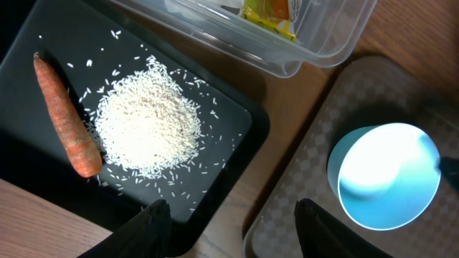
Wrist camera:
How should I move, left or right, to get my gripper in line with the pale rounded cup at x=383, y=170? Right, no doubt.
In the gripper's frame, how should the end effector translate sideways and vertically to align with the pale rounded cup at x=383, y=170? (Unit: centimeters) Move 19.3 centimeters right and 10.4 centimeters down.
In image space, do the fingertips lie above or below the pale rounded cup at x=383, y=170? The fingertips appear below the pale rounded cup at x=383, y=170 in the photo.
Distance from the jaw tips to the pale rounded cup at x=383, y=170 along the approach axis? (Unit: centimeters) Around 16.9 centimeters forward.
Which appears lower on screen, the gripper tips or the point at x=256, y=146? The gripper tips are lower in the picture.
